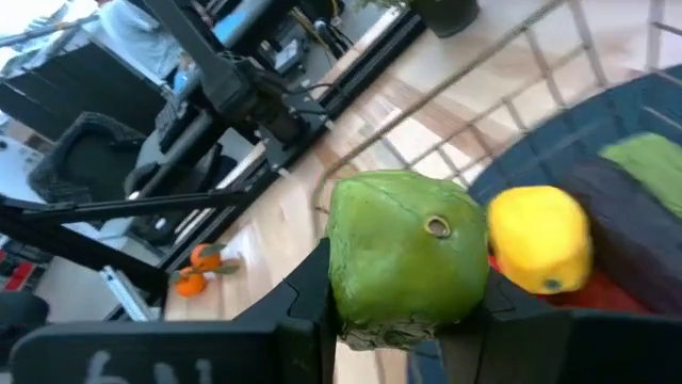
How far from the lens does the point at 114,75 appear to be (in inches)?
135.80

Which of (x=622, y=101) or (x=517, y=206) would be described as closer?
(x=517, y=206)

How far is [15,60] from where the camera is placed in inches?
111.11

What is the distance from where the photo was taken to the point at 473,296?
0.07 meters

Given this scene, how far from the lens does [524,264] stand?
0.561ft

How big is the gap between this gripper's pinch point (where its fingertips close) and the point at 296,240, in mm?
352

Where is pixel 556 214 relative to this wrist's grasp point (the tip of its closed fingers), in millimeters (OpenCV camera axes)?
(96, -9, 65)

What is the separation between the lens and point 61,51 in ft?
10.34

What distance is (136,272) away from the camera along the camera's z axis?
0.60 meters

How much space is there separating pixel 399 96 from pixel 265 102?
199mm

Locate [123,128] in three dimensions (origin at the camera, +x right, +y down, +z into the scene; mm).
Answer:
(-1265, -378, 1927)

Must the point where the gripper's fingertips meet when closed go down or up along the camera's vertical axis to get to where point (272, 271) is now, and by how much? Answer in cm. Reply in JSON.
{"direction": "down", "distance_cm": 8.0}

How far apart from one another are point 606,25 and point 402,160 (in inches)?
8.98

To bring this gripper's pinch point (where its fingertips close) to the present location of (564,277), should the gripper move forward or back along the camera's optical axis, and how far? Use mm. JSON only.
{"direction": "forward", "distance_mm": 51}

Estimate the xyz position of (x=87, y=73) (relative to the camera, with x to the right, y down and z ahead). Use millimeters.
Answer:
(-2457, -1159, 3226)

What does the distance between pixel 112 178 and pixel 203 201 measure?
1.58 metres

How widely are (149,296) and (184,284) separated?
13.3 cm

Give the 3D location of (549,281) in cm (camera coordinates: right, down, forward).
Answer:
(9.7, 4.1, 16.4)

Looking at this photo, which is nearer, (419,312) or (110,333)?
(110,333)

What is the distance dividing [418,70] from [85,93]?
144.31 inches

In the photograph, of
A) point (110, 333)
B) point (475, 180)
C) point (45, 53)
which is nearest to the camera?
point (110, 333)

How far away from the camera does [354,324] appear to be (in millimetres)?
74

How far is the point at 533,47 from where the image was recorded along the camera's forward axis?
365mm

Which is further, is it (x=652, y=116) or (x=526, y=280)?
(x=652, y=116)

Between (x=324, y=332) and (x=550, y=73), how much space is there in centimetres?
36.1

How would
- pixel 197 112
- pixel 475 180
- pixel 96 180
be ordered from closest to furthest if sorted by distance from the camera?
1. pixel 475 180
2. pixel 197 112
3. pixel 96 180

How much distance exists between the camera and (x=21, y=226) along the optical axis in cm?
49.3
